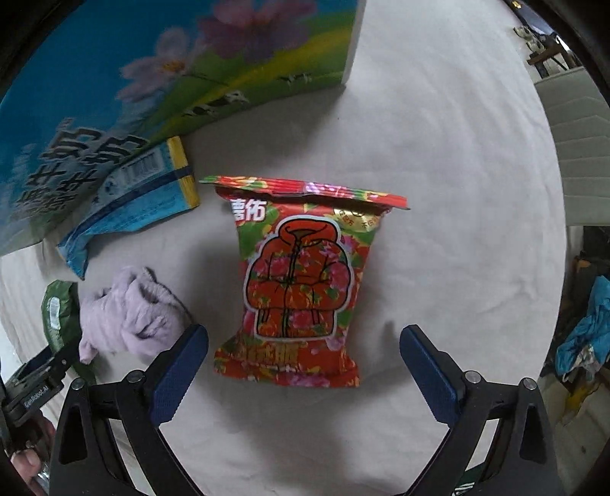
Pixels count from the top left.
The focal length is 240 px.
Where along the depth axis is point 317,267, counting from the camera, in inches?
That's 3.7in.
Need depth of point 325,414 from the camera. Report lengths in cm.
The depth is 12.4cm.
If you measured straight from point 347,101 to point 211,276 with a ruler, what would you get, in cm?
10.6cm or so.
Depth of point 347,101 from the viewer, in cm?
Its depth is about 8.9cm.
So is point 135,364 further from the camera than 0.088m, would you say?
yes
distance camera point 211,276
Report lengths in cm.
Depth: 11.1cm.
